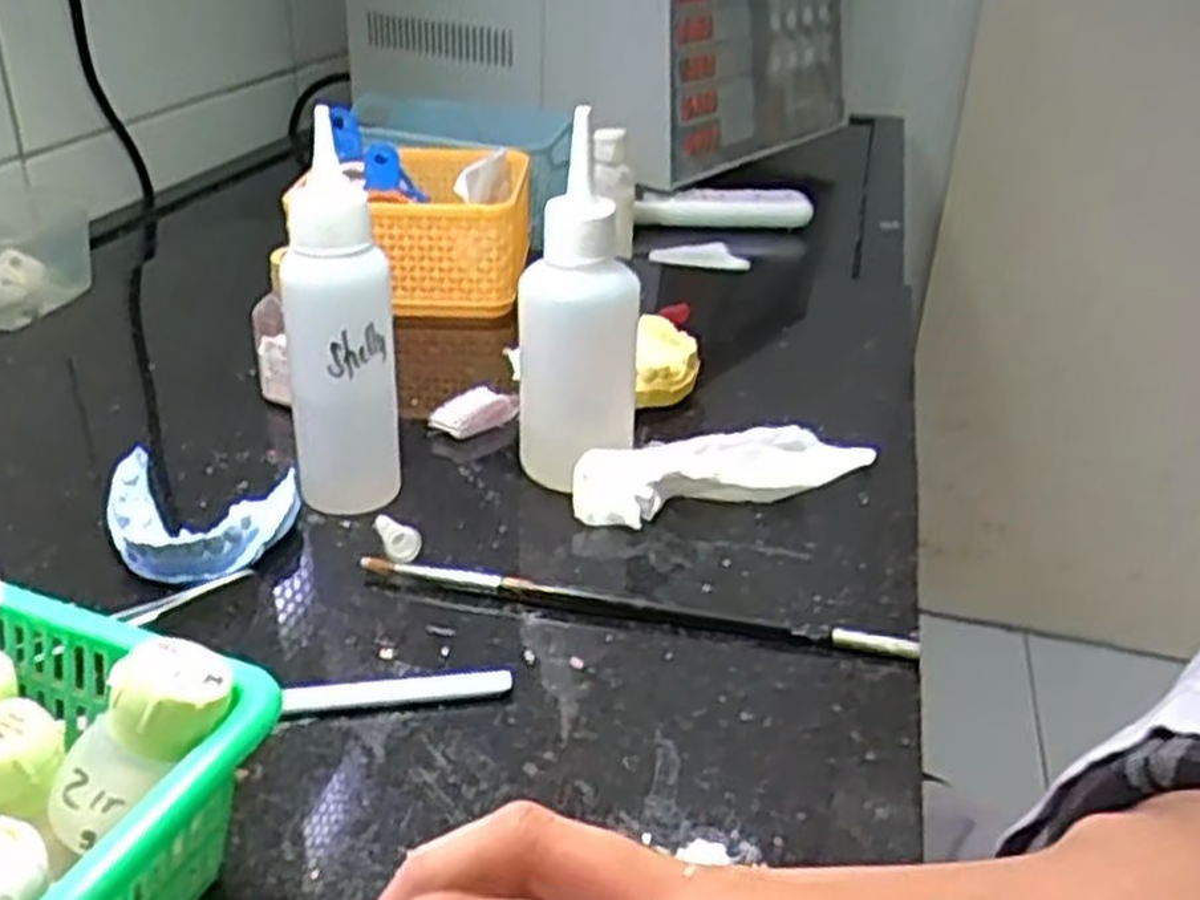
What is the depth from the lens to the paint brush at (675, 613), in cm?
35.6
